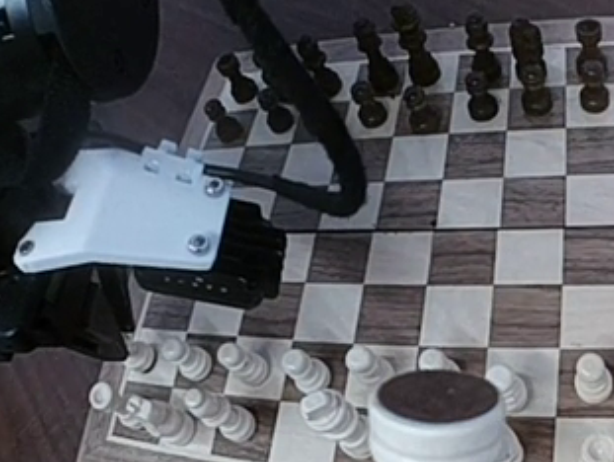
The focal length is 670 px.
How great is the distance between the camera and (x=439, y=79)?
36.5cm

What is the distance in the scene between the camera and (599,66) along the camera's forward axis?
11.58 inches

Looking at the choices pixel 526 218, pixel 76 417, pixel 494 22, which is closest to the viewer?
pixel 526 218

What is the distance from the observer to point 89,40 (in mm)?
154

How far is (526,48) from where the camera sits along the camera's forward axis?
12.56 inches

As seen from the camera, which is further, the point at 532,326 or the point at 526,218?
the point at 526,218

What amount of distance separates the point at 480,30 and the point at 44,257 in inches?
9.32

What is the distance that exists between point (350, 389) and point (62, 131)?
0.564 feet

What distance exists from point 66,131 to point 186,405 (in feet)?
0.552

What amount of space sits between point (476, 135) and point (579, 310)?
0.112 metres

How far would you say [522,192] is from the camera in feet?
1.000

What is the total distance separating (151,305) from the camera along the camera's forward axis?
1.178ft

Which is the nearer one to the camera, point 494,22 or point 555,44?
point 555,44

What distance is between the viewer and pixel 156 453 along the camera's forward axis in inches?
12.21

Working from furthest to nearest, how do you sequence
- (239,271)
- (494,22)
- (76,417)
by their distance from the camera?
(494,22), (76,417), (239,271)

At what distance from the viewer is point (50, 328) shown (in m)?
0.231

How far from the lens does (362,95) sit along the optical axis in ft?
1.143

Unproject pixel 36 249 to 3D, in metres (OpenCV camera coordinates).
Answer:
(-0.094, 0.007, 0.220)

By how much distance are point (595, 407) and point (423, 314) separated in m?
0.087

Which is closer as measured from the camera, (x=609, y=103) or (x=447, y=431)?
(x=447, y=431)

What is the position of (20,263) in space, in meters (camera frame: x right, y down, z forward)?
(-0.100, 0.012, 0.220)

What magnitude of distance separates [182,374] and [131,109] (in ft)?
0.835

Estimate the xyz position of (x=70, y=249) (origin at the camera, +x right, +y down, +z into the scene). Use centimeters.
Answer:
(-8.0, 0.6, 21.6)
